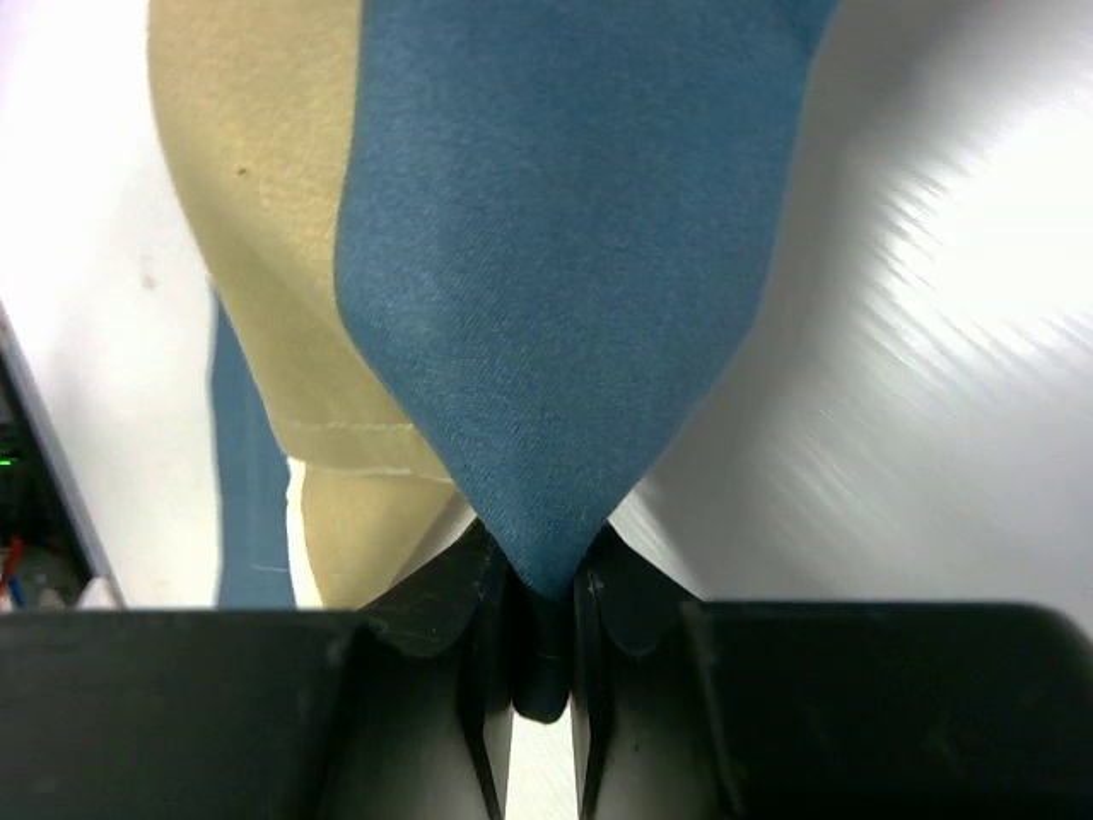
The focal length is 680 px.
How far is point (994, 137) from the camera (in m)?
0.127
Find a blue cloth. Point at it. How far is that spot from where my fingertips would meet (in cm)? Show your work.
Where the fingertips would meet: at (540, 501), depth ≈ 14.9 cm
Blue cloth: at (571, 163), depth ≈ 9.5 cm
Forward = object depth - fingertip depth = 9.5 - 14.9 = -5.4 cm
Right of the fingertips ≈ 0.4 cm
Down from the fingertips ≈ -5.5 cm
Distance = √(forward² + right² + down²) = √((-5.4)² + 0.4² + (-5.5)²) = 7.7 cm
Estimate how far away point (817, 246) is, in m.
0.145
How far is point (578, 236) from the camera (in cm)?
9.7
